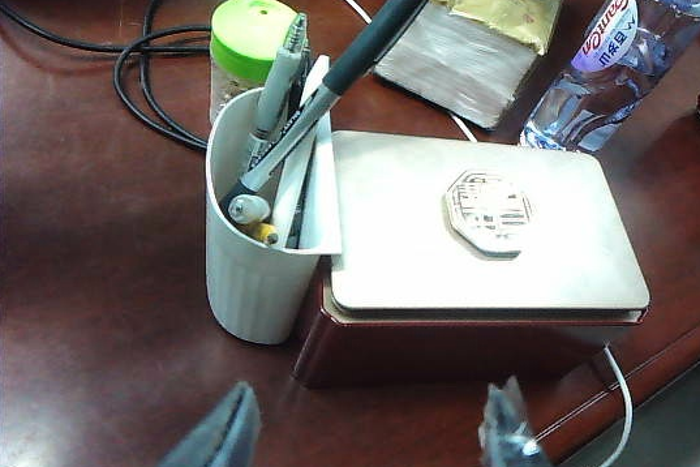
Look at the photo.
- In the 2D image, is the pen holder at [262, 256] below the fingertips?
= no
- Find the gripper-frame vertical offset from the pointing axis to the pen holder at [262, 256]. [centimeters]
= 6.6 down
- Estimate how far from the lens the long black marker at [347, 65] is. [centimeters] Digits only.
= 24.2
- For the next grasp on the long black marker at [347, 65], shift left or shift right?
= left
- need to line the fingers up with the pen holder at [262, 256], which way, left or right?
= left
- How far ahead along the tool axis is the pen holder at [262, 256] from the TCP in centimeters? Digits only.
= 11.5
